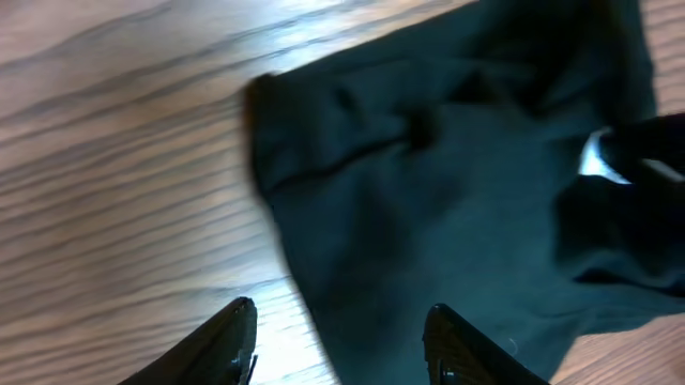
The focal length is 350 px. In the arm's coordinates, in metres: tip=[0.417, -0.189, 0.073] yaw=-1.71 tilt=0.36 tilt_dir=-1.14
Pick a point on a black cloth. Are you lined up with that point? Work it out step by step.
Black cloth: pixel (420, 134)
Where the gripper would land: (294, 224)
Error right in the image: about 0.062 m
Error up in the image: about 0.041 m
Image right, in the arm's axes = (cos(yaw), sin(yaw)) = (cos(-1.71), sin(-1.71)) = (-0.139, -0.990)
Image up, in the arm's axes = (-sin(yaw), cos(yaw)) = (0.990, -0.139)
Move = error right * image right + error up * image up = 0.062 * (-0.139, -0.990) + 0.041 * (0.990, -0.139) = (0.032, -0.067) m
New position = tip + move = (0.417, -0.189) + (0.032, -0.067) = (0.449, -0.256) m
Length of the move = sqrt(0.032^2 + (-0.067)^2) = 0.074 m
Lined up (within 0.02 m)? 0.074 >= 0.02, so no
